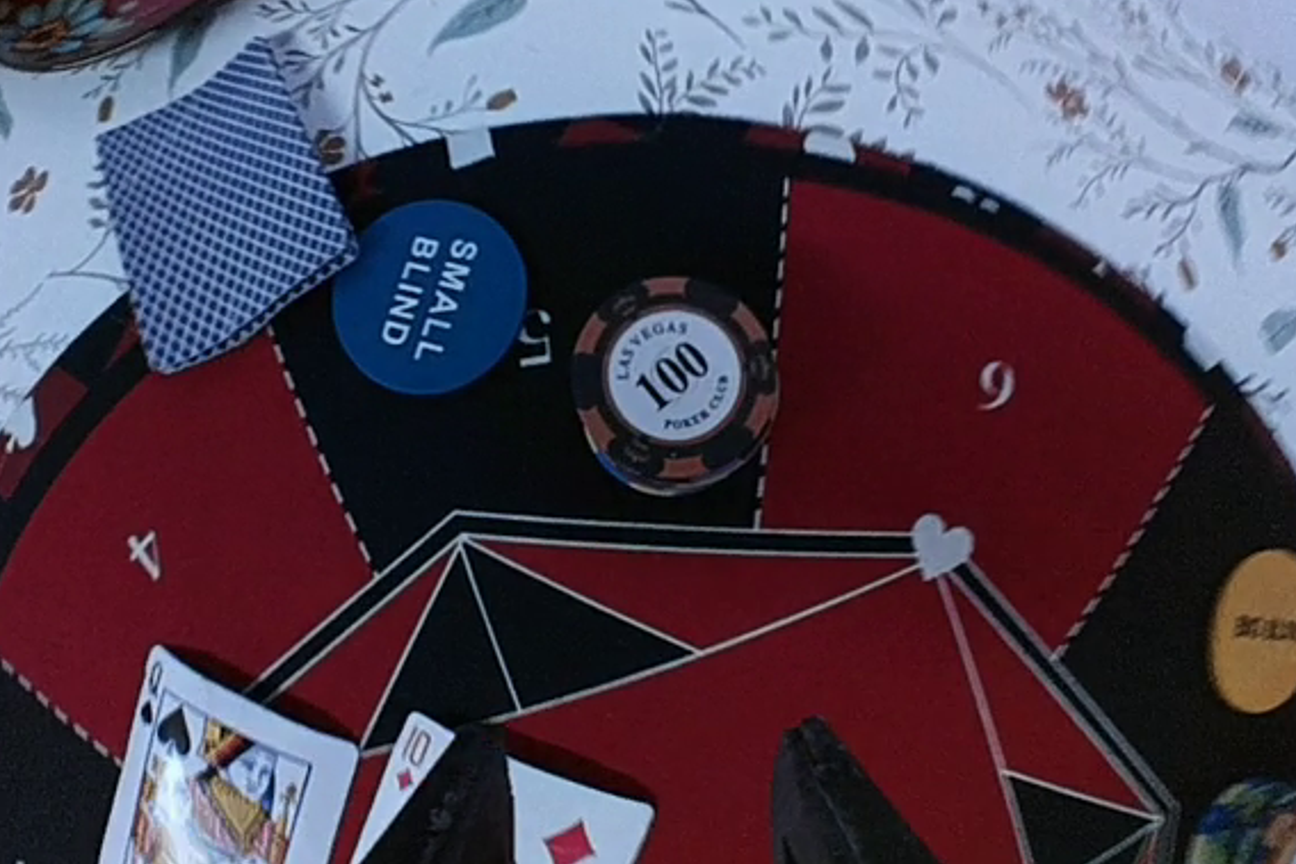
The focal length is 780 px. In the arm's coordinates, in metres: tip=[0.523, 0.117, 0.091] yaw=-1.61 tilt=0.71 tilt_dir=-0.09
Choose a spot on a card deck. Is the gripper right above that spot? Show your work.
Card deck: pixel (233, 794)
Where the gripper would land: (626, 678)
Error right in the image: about -0.095 m
Error up in the image: about -0.034 m
Image right, in the arm's axes = (cos(yaw), sin(yaw)) = (cos(-1.61), sin(-1.61)) = (-0.039, -0.999)
Image up, in the arm's axes = (-sin(yaw), cos(yaw)) = (0.999, -0.039)
Move = error right * image right + error up * image up = -0.095 * (-0.039, -0.999) + (-0.034) * (0.999, -0.039) = (-0.030, 0.096) m
Goal = tip + move = (0.523, 0.117) + (-0.030, 0.096) = (0.493, 0.213) m
Distance to move = sqrt((-0.030)^2 + 0.096^2) = 0.101 m
Lined up (within 0.02 m)? 0.101 >= 0.02, so no
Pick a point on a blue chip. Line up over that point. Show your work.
Blue chip: pixel (432, 295)
Where the gripper would land: (626, 678)
Error right in the image: about -0.044 m
Error up in the image: about 0.088 m
Image right, in the arm's axes = (cos(yaw), sin(yaw)) = (cos(-1.61), sin(-1.61)) = (-0.039, -0.999)
Image up, in the arm's axes = (-sin(yaw), cos(yaw)) = (0.999, -0.039)
Move = error right * image right + error up * image up = -0.044 * (-0.039, -0.999) + 0.088 * (0.999, -0.039) = (0.090, 0.041) m
Goal = tip + move = (0.523, 0.117) + (0.090, 0.041) = (0.613, 0.158) m
Distance to move = sqrt(0.090^2 + 0.041^2) = 0.099 m
Already lined up (within 0.02 m)? 0.099 >= 0.02, so no
